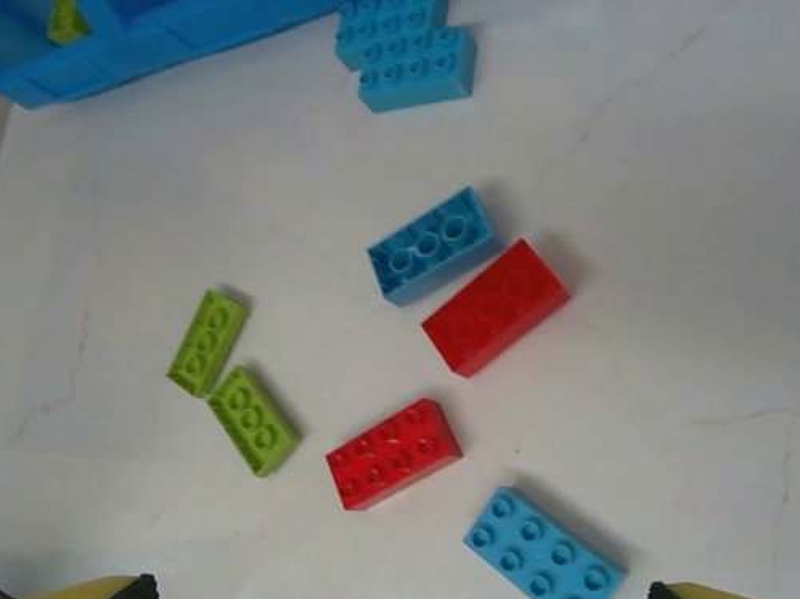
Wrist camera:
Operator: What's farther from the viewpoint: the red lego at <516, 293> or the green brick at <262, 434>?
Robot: The green brick, by depth.
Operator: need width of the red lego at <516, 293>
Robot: Just about 3.5 cm.
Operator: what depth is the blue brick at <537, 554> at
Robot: Maybe 27.0 cm.
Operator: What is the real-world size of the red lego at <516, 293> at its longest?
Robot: Estimated 6.2 cm.
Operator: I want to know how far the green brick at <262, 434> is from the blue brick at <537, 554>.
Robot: It's about 17.3 cm.
